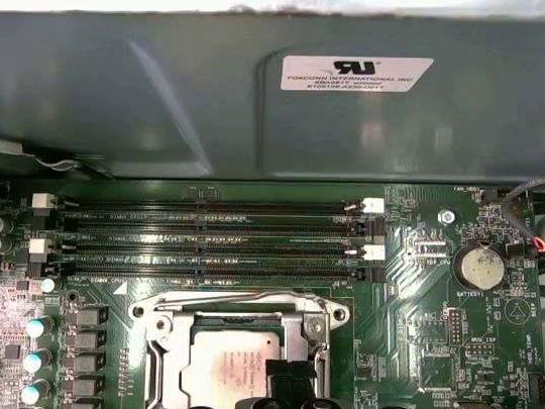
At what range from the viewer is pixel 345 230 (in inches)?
7.44

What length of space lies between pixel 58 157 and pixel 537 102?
0.567 feet

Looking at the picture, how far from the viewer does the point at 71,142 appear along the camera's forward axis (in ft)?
0.492

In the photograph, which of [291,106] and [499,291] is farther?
[499,291]

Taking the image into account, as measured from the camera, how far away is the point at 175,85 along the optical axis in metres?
0.094

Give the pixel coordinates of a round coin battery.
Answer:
(478, 266)

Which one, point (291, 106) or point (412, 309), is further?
point (412, 309)

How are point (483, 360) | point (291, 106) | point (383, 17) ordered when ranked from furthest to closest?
point (483, 360)
point (291, 106)
point (383, 17)

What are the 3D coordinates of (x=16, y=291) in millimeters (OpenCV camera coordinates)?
(-122, 41, 184)

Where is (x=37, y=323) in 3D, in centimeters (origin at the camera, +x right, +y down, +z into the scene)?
(-10.6, 5.4, 17.4)

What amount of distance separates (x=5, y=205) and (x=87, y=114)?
10.5 cm

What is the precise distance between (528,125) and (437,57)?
60 millimetres

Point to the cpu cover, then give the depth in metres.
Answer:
(171, 349), 0.177 metres

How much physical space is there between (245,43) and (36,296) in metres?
0.171

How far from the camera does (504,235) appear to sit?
0.196m

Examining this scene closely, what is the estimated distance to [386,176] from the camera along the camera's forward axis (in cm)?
19.0

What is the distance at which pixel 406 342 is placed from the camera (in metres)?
0.187

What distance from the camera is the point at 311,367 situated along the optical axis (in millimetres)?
141

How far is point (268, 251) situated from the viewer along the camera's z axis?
188 mm
